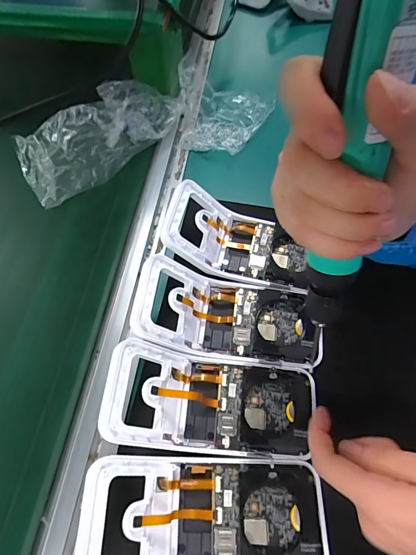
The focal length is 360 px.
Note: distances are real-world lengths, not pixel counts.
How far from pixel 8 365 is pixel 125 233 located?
0.606 feet

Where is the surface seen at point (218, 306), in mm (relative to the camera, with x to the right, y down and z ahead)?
(10, 28, 349)

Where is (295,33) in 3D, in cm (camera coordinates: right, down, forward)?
(14.5, -40.5, 59.4)

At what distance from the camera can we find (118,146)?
1.482 ft

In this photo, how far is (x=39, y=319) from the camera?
371 mm

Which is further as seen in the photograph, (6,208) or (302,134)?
(6,208)

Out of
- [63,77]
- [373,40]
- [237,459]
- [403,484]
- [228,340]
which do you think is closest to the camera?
[373,40]

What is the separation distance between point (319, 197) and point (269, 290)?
0.648ft

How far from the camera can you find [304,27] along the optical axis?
602 mm

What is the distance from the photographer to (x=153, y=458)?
0.272m

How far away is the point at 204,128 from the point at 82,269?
9.93 inches

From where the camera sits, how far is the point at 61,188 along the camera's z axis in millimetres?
437

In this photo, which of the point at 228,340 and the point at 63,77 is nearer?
the point at 228,340

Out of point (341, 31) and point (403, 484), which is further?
point (403, 484)

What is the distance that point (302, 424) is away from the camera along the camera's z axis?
0.960 feet

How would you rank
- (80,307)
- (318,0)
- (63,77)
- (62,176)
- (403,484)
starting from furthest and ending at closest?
(318,0) → (63,77) → (62,176) → (80,307) → (403,484)

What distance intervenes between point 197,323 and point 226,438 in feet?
0.334

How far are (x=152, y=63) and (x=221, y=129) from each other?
4.60 inches

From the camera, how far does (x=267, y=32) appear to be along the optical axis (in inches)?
24.09

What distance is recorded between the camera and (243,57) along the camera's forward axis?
59.1 centimetres

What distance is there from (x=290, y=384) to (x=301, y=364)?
22mm

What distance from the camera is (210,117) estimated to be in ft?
1.628

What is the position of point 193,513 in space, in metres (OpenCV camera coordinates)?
(-0.011, 0.177, 0.269)
